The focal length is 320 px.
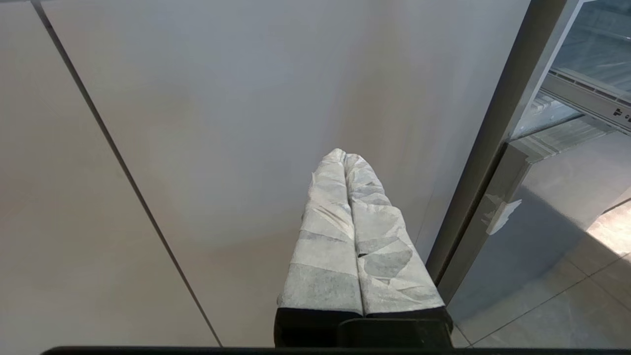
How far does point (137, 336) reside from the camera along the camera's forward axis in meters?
0.54

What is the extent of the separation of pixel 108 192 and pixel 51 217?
6.3 centimetres

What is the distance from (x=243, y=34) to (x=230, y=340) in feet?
2.04

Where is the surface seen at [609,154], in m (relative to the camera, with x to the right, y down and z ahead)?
(0.596, -0.054, 0.646)

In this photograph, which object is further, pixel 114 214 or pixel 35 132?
pixel 114 214

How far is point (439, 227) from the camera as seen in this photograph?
73.7 cm

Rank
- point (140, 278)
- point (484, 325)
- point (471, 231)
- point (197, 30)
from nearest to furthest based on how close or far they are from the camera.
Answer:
point (197, 30) < point (140, 278) < point (471, 231) < point (484, 325)

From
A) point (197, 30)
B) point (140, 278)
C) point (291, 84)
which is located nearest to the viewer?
point (197, 30)

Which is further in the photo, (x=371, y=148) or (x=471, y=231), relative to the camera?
(x=471, y=231)

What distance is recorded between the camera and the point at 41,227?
13.49 inches

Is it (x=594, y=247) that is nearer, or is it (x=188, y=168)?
(x=188, y=168)

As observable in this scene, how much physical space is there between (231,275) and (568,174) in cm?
66.1

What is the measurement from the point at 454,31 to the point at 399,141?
0.529 feet

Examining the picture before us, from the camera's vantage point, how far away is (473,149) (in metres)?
0.62

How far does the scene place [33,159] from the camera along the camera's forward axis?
11.67 inches

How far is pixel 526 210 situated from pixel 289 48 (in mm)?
594

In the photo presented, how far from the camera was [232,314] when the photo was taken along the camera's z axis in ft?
2.03

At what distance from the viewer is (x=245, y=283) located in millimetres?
563

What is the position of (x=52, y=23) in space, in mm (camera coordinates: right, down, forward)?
(-198, -119, 241)

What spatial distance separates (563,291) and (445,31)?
123.2 cm

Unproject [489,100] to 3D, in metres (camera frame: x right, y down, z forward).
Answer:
(0.283, -0.131, 0.519)

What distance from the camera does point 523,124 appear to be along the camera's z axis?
1.843 ft

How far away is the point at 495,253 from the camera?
2.429 ft
